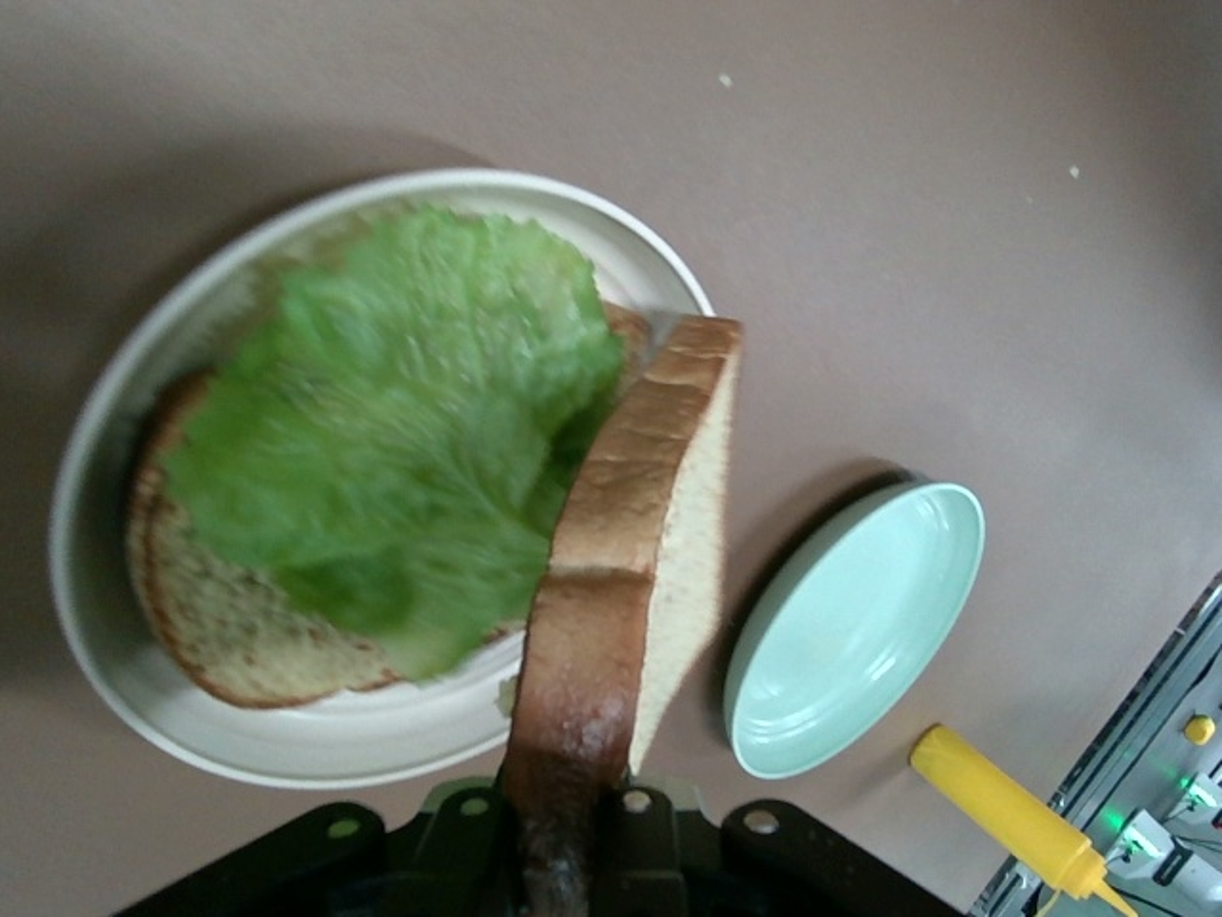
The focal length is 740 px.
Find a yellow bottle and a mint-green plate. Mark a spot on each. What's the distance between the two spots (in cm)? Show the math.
Yellow bottle: pixel (1020, 822), depth: about 58.6 cm
Mint-green plate: pixel (860, 610), depth: about 44.6 cm
Gap across the image: about 26.5 cm
Depth gap = 58.6 - 44.6 = 14.0 cm
Straight-line distance = sqrt(gap across the image^2 + depth gap^2) = sqrt(26.5^2 + 14.0^2) = 30.0 cm
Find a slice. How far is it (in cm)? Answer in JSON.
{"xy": [625, 612], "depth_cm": 11.5}
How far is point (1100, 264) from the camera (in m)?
0.431
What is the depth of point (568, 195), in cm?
19.7
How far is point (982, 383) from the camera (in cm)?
41.4
